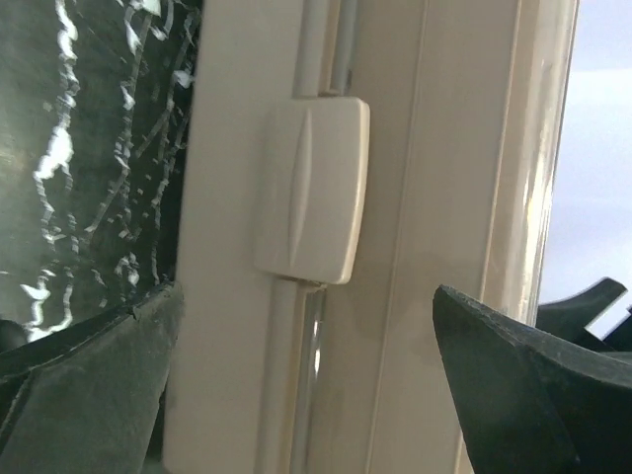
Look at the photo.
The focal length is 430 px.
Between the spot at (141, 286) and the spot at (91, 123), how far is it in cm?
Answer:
About 10.0 centimetres apart.
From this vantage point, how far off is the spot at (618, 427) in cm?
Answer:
Looks like 6.0 centimetres.
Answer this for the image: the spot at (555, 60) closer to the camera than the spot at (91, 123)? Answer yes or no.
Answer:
yes
